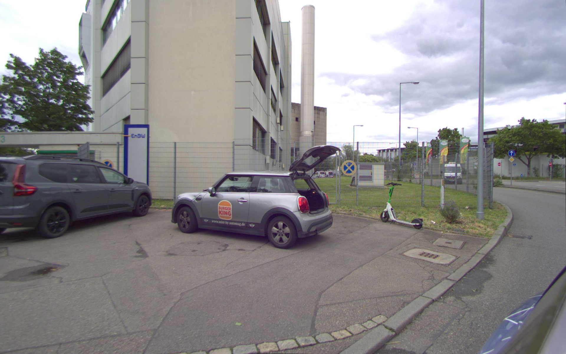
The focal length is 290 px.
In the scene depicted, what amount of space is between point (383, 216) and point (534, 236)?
3.48 m

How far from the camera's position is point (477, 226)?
24.9 ft

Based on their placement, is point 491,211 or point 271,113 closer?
point 491,211

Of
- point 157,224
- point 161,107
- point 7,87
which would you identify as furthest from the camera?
point 7,87

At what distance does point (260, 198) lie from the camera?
5.72m

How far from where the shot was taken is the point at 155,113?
14.1 meters

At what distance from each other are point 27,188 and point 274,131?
20.6 m

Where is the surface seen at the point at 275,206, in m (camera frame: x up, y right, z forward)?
(-0.60, -0.07, 5.52)

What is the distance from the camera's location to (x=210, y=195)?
6382 millimetres

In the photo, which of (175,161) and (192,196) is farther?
(175,161)

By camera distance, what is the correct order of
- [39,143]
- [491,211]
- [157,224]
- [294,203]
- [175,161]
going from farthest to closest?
1. [39,143]
2. [175,161]
3. [491,211]
4. [157,224]
5. [294,203]

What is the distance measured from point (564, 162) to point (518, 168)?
21.7 ft

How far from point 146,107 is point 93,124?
35.7ft

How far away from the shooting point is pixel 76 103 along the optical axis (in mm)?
27824

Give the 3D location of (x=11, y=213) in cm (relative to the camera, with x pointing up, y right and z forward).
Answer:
(-70, -494, 539)

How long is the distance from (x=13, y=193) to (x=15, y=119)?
3270 centimetres

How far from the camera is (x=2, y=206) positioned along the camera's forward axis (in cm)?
543

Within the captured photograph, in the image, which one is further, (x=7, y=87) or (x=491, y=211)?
(x=7, y=87)

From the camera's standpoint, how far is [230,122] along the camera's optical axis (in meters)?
13.8

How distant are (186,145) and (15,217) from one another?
8.87m

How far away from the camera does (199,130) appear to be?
13.9 meters

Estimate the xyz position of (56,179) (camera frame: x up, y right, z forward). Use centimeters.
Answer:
(-12, -470, 618)

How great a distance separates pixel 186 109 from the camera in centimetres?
1396
